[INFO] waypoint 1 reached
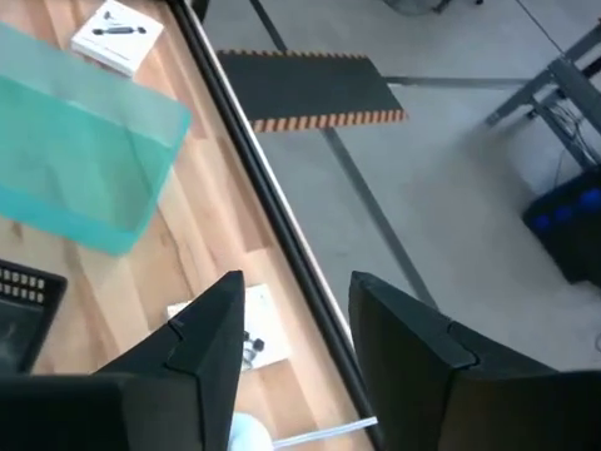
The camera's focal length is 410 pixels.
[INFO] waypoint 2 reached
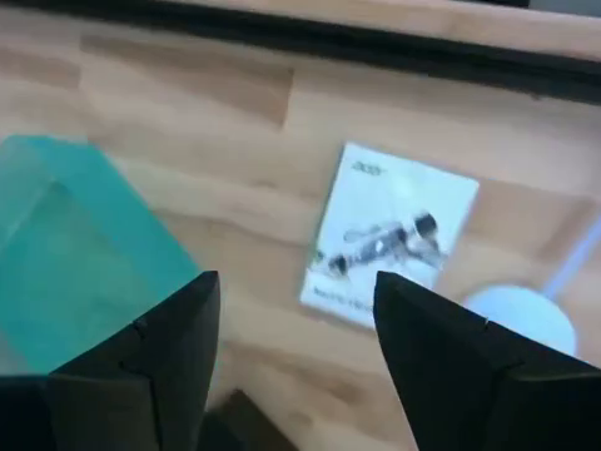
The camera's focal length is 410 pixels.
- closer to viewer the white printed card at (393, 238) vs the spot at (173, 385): The spot at (173, 385).
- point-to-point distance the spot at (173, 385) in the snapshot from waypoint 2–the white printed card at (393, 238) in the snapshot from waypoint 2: 0.22 m.
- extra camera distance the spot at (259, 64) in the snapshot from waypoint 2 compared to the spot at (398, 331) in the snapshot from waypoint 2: 0.18 m.
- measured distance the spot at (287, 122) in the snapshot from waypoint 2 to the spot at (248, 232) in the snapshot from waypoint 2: 0.09 m.
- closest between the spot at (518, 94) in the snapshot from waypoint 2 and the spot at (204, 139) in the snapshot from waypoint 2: The spot at (518, 94) in the snapshot from waypoint 2.
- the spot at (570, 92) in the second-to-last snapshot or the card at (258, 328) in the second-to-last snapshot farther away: The spot at (570, 92) in the second-to-last snapshot.
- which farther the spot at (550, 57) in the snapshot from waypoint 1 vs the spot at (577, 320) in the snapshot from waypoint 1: The spot at (550, 57) in the snapshot from waypoint 1.
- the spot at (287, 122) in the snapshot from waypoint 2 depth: 0.28 m.
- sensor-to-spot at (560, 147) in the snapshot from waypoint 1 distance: 3.19 m.
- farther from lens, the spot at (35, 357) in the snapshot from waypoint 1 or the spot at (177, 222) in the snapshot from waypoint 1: The spot at (177, 222) in the snapshot from waypoint 1.
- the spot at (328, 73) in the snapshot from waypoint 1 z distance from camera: 2.38 m.
